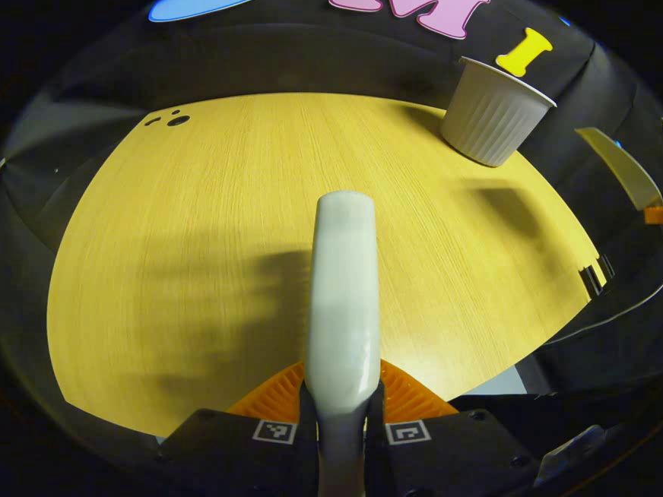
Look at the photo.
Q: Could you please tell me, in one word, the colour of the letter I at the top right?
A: Yellow
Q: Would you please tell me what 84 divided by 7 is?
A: It is 12.
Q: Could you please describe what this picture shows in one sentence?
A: A wide-angle view from a gripper shows a pale, rounded, elongated object held upright over a light wooden table, with a ribbed whitish cup near the far right edge and dark material around it.
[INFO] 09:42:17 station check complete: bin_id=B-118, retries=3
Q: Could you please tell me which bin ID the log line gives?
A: The bin ID is B-118.
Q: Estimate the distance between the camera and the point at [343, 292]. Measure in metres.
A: 0.117
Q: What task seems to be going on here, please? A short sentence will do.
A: A gripper seems to be holding a pale, elongated object above a table, perhaps to move it somewhere.
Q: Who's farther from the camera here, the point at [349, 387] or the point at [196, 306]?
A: point at [196, 306]
